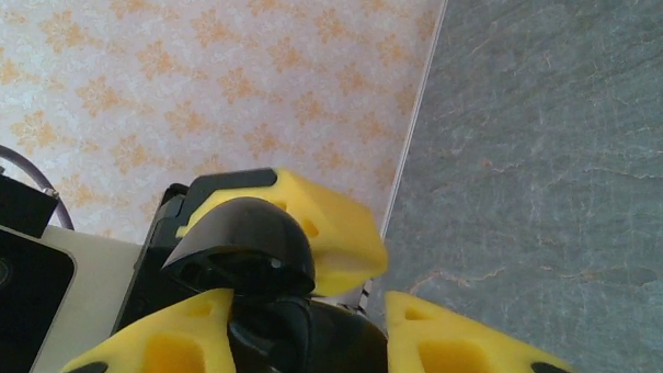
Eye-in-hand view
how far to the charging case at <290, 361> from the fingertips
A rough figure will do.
~2 centimeters
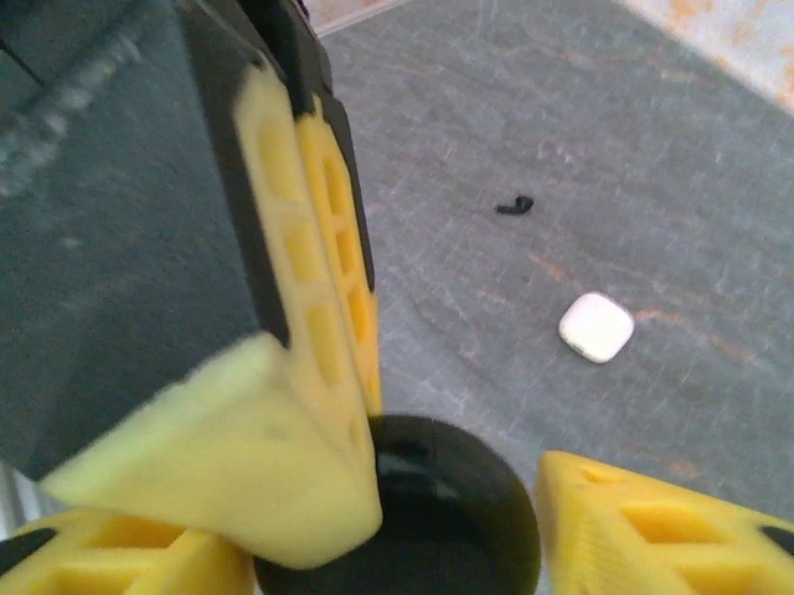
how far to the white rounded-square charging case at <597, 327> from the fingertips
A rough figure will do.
~29 centimeters
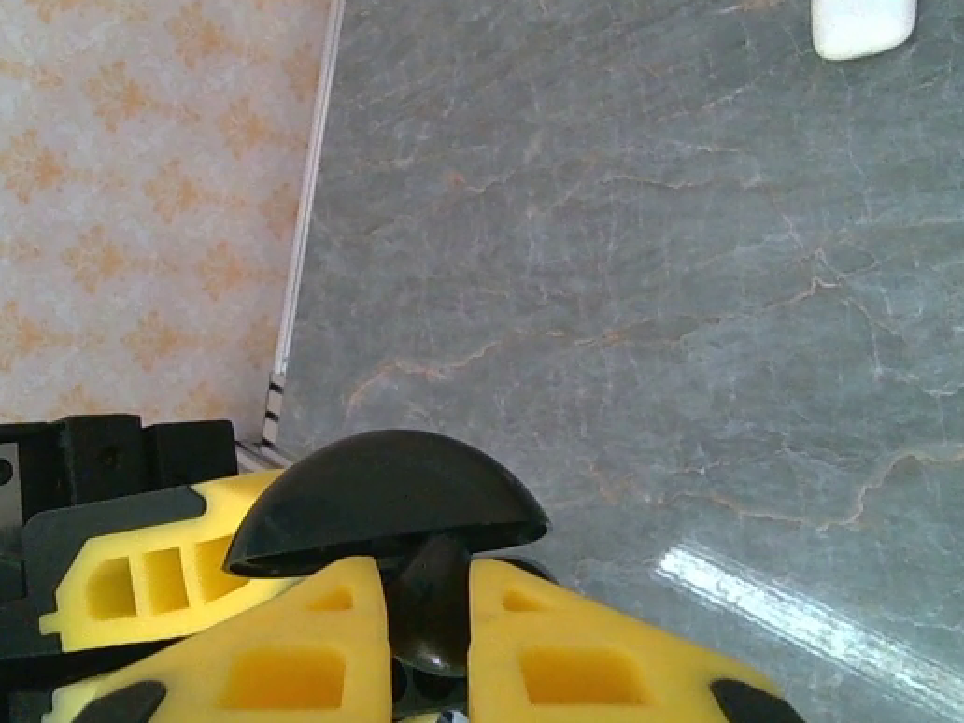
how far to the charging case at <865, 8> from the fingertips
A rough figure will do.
~39 centimeters
